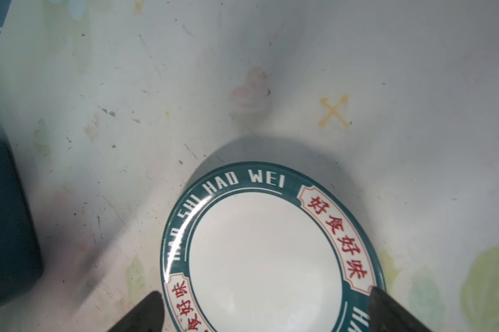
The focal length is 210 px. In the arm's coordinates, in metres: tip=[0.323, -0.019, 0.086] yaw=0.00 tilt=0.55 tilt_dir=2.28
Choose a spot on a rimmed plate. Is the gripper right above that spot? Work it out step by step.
Rimmed plate: pixel (270, 269)
Spot straight below the gripper: (296, 243)
Error right in the picture ≈ -0.021 m
Error up in the picture ≈ -0.023 m
Picture right, in the arm's axes = (cos(yaw), sin(yaw)) = (cos(0.00), sin(0.00)) = (1.000, 0.000)
Picture up, in the arm's axes = (-sin(yaw), cos(yaw)) = (0.000, 1.000)
Move = error right × picture right + error up × picture up = -0.021 × (1.000, 0.000) + (-0.023) × (0.000, 1.000) = (-0.021, -0.023) m
Target = tip + move = (0.323, -0.019) + (-0.021, -0.023) = (0.302, -0.042) m
Length of the move = √((-0.021)² + (-0.023)²) = 0.031 m
Lined up (within 0.02 m)? 0.031 ≥ 0.02, so no
